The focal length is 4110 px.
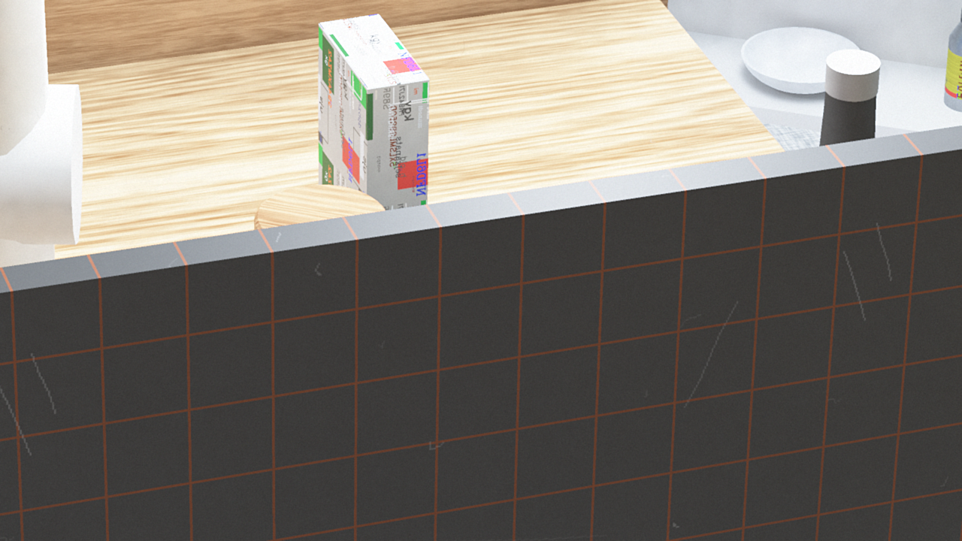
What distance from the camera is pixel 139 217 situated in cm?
272.2

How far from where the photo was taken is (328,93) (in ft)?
8.510

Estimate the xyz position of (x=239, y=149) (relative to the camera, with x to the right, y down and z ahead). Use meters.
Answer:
(-0.165, -0.082, 2.805)

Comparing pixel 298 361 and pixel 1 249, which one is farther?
pixel 1 249

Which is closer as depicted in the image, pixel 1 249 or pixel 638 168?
pixel 1 249

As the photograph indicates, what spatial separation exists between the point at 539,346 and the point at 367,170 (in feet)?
2.571

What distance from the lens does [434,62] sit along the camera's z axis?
2.923m

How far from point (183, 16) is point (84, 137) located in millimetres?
141

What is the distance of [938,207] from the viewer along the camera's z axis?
1.805m

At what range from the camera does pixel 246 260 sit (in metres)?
1.702

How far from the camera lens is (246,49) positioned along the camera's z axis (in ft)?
9.625

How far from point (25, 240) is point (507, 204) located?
0.730 m

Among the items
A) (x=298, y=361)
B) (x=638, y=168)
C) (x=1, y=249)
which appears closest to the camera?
(x=298, y=361)

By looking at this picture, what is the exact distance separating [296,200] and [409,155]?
0.093 meters

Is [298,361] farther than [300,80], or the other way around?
[300,80]

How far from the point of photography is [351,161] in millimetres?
2572

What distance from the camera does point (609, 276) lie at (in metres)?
1.766

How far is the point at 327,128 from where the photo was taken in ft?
8.561

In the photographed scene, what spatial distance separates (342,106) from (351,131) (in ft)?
0.064

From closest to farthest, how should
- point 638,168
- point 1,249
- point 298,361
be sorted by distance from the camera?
point 298,361 < point 1,249 < point 638,168

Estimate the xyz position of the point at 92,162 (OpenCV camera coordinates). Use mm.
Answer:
(-264, -73, 2785)

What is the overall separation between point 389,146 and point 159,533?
0.813 metres

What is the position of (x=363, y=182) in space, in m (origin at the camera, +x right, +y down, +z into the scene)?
(-0.073, -0.055, 2.555)
